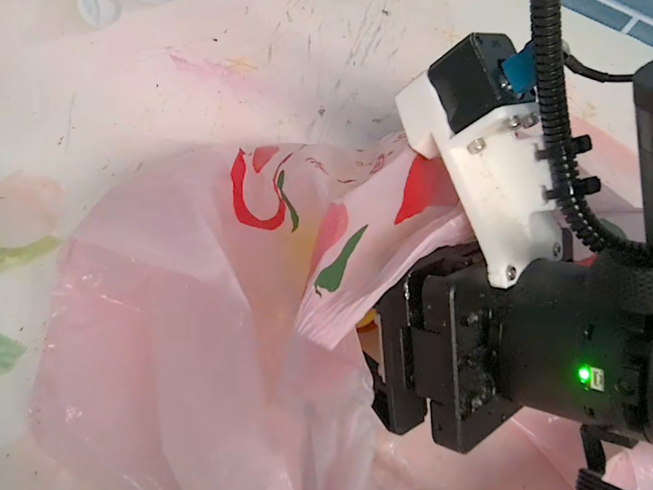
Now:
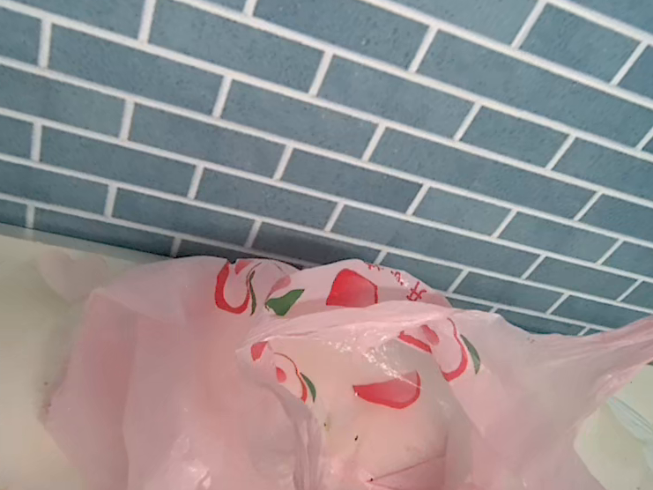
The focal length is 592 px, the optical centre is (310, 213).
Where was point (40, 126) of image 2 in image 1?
out of view
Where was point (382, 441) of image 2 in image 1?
out of view
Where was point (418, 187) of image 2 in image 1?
out of view
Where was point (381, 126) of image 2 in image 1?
out of view
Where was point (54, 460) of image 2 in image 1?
hidden
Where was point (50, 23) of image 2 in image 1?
out of view
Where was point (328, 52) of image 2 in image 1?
out of view
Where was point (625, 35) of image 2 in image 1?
out of view
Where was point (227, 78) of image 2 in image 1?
out of view
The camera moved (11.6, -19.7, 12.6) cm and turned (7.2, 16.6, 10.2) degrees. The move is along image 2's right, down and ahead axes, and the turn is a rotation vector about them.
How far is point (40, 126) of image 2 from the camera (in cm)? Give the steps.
In image 1: out of view, so can't triangulate
Depth by eye ≈ 45.0 cm
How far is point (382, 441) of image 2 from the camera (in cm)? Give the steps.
In image 1: out of view, so can't triangulate
Depth by eye ≈ 47.1 cm
